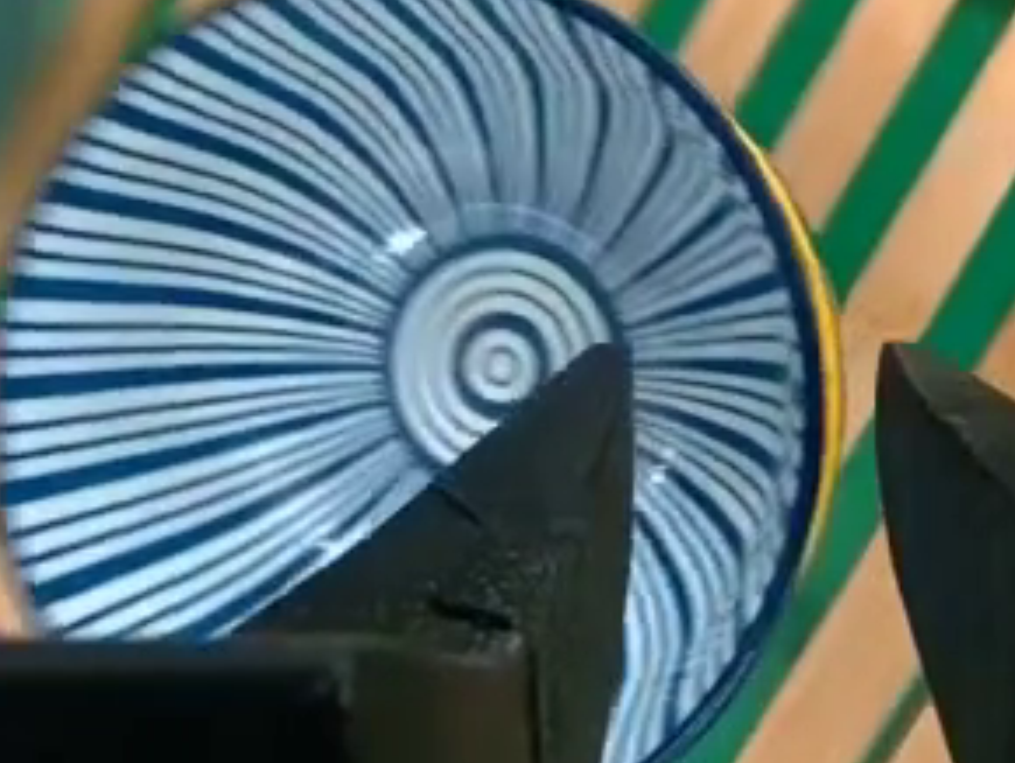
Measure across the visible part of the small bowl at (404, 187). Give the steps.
Actual size ≈ 11.5 cm
Edges: (30, 224), (831, 474)
Apparent size = sqrt((831 - 30)^2 + (474 - 224)^2) = 839 px
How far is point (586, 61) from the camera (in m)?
0.16
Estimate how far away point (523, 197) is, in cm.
18.6
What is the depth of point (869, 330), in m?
0.22
